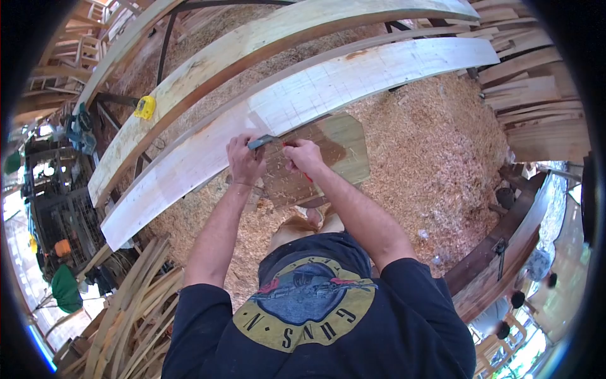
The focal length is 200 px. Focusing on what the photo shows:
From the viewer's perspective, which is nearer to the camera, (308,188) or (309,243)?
(309,243)

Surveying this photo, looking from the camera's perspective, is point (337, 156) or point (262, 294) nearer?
point (262, 294)

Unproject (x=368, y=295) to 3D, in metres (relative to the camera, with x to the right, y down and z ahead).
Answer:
(0.102, 0.142, 0.250)

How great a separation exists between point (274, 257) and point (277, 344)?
40.4 centimetres

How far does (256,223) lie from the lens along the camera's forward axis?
1.450 m

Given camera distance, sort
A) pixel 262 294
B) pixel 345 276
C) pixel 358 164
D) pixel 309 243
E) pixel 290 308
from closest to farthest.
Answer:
pixel 290 308
pixel 262 294
pixel 345 276
pixel 309 243
pixel 358 164

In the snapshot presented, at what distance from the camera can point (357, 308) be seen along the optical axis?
0.758 feet

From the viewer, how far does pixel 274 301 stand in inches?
10.56

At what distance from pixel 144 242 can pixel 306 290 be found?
2037 mm

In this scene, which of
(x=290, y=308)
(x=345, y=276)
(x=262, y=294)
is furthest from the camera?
(x=345, y=276)

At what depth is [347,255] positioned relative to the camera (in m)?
0.552

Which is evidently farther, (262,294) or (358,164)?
(358,164)

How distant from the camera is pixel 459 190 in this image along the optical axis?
3.622 feet

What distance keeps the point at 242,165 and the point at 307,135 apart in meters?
0.320

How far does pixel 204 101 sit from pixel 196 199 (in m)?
0.775

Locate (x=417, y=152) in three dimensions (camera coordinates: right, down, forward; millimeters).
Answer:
(863, -345, 1207)

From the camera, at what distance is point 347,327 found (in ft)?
0.677

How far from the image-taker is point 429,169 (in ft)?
3.933

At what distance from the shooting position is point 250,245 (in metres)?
1.484

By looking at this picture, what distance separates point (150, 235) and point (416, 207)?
2.382 m

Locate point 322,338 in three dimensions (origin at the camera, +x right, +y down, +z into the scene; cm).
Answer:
(3.0, 17.7, 20.1)

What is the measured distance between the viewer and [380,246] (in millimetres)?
338

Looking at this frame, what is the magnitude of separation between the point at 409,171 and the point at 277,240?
1092 mm
